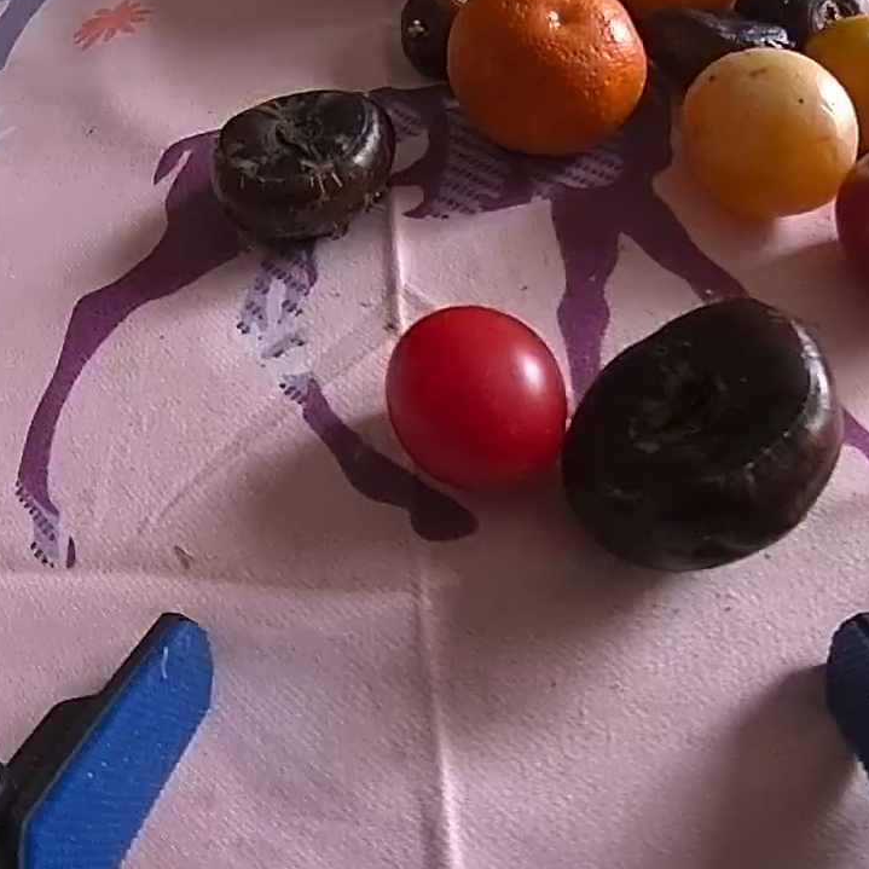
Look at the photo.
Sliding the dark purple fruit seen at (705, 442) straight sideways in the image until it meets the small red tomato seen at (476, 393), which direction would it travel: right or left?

Left.

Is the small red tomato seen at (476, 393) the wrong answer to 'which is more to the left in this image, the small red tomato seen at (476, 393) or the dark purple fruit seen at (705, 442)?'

No.

